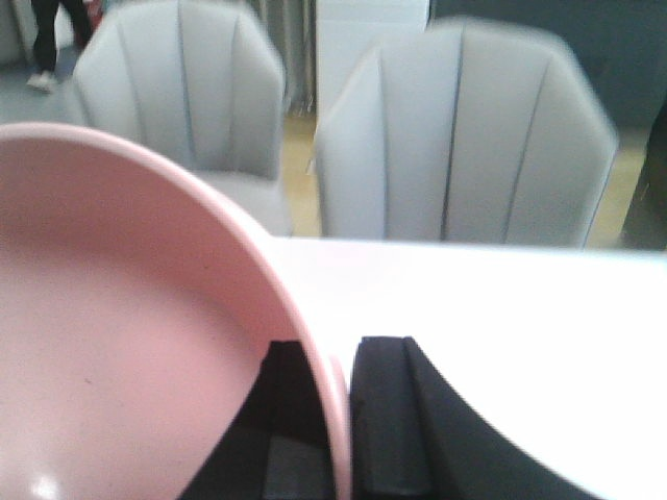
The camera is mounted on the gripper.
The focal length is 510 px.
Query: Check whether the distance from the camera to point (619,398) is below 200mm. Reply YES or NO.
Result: NO.
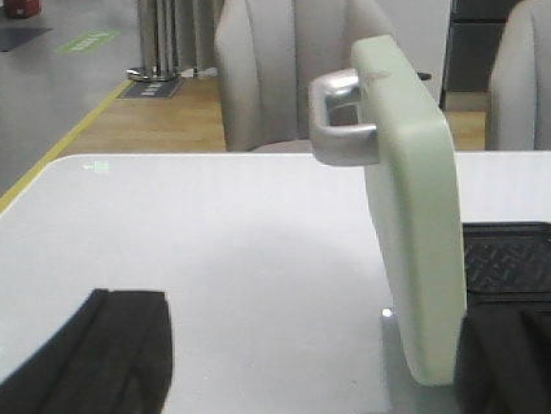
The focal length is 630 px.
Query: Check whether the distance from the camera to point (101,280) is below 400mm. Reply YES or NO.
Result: NO.
